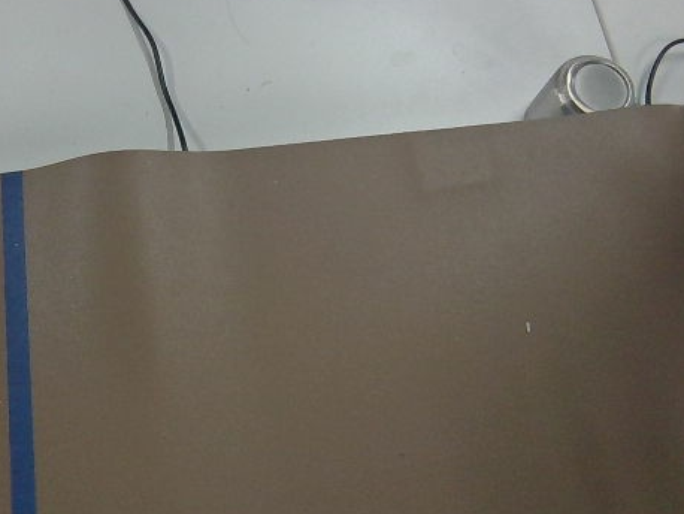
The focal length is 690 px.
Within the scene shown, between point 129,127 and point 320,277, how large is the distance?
0.667 ft

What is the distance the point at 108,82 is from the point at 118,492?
0.29m

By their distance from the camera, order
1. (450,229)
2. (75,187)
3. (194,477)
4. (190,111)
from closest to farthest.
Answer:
(194,477)
(75,187)
(450,229)
(190,111)

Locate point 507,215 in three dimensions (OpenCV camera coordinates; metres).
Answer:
(0.084, -0.021, 0.361)

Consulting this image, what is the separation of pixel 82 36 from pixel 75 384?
0.911 feet

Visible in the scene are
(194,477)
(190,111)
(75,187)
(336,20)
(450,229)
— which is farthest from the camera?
(336,20)

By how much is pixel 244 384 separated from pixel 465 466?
0.11 meters

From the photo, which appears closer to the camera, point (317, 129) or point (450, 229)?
point (450, 229)

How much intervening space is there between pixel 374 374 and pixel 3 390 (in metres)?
0.17

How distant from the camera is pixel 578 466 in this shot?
32.9cm

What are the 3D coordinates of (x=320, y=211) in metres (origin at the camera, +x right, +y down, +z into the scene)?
(-0.011, -0.023, 0.346)

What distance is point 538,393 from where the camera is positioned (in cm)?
33.6

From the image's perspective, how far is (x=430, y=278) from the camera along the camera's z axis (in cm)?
34.5

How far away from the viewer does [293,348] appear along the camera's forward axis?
1.062ft

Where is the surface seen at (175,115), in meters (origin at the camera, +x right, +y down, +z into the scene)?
(-0.113, -0.096, 0.464)

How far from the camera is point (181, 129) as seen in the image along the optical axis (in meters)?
0.46

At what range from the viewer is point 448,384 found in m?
0.33

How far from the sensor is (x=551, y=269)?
14.03 inches

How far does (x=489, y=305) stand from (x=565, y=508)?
9.7 centimetres

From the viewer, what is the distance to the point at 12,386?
0.30 meters

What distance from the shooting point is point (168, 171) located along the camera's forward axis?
0.34m

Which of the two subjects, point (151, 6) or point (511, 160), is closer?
point (511, 160)

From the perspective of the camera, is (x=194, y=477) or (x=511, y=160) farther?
(x=511, y=160)
